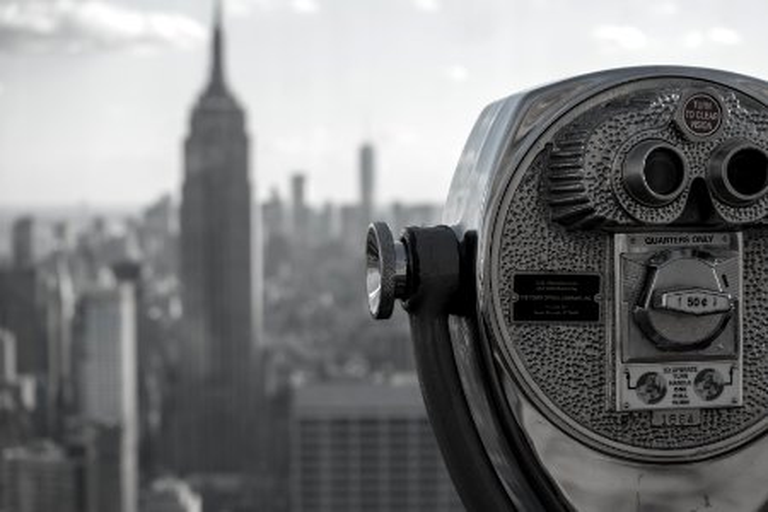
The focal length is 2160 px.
How about the binocular lens barrel at (654, 173), does it exceed 0.09 ft across? Answer in JSON.
Answer: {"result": true}
